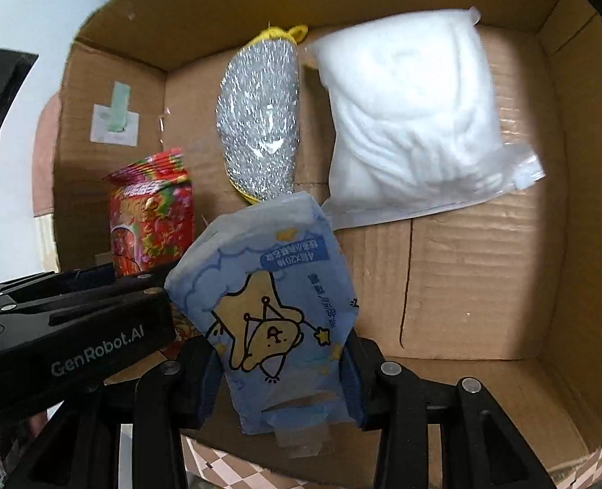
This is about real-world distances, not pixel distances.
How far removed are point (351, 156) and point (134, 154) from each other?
0.166 meters

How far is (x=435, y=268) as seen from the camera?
175 millimetres

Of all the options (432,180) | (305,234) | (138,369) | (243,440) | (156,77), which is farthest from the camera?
(156,77)

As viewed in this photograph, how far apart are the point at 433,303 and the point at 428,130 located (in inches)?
4.71

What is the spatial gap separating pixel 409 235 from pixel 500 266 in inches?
2.95

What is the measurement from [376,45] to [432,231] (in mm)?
120

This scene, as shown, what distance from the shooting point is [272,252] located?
82 mm

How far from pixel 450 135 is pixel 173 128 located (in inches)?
8.47

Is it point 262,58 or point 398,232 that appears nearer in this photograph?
point 262,58

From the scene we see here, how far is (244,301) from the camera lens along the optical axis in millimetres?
84

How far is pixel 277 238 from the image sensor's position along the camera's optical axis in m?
0.082

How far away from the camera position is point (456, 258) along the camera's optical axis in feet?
0.555

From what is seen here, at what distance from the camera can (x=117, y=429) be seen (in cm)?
5.7

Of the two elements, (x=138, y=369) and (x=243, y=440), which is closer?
(x=243, y=440)

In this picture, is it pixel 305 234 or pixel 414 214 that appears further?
pixel 414 214

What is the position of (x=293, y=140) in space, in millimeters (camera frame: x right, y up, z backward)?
(-4, 63, -160)

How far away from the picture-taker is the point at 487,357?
169 mm

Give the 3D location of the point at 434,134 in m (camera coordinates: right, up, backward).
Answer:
(0.065, 0.052, -0.114)

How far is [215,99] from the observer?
0.197 meters

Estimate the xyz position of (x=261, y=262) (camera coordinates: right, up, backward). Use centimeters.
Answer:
(-1.2, -0.5, -8.2)

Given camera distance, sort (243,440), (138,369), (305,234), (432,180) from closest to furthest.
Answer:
(305,234) < (243,440) < (432,180) < (138,369)

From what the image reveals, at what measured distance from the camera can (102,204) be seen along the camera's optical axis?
0.530 feet

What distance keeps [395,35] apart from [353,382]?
0.516 feet
